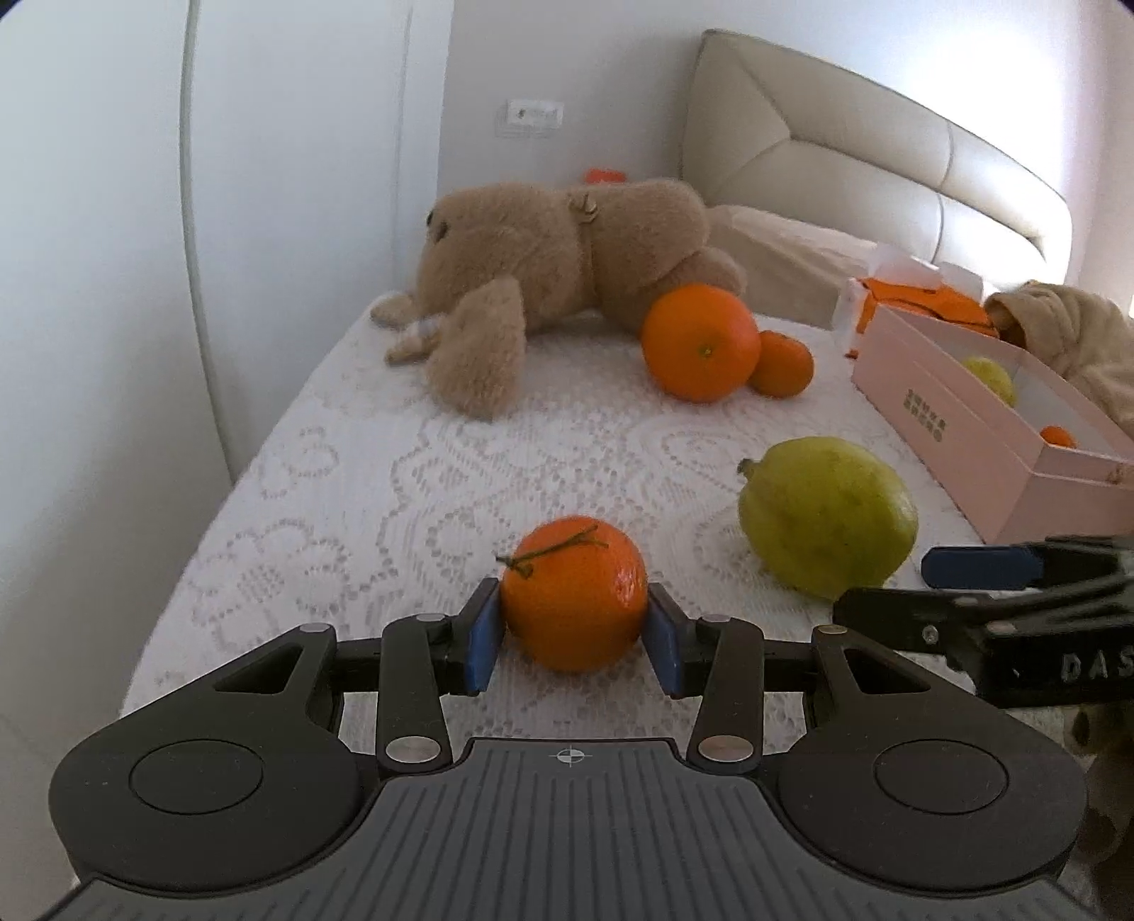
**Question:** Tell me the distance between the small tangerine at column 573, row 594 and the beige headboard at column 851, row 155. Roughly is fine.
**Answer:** They're about 1744 millimeters apart.

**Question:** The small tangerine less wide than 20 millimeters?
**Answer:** no

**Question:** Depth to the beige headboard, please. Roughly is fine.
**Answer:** Estimated at 1258 millimeters.

